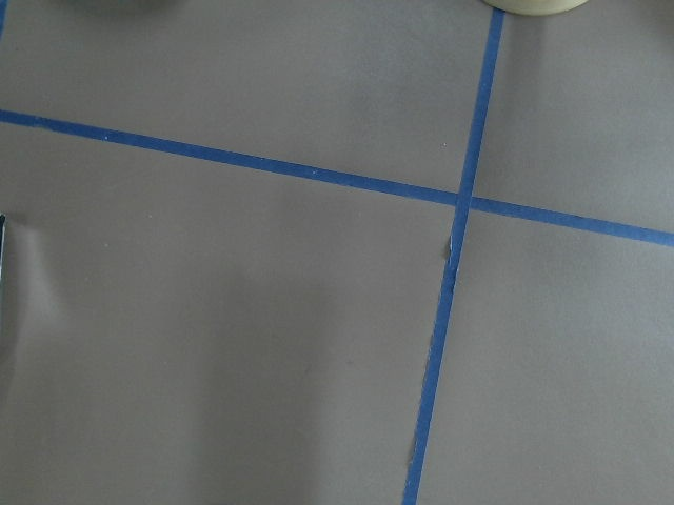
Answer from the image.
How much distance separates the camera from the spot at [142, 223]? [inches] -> 15.0in
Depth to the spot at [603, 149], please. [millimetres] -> 373mm
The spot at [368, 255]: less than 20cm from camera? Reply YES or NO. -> NO
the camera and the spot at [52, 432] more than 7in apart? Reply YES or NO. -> YES
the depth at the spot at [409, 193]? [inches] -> 14.8in
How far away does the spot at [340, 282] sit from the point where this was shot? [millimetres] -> 373mm
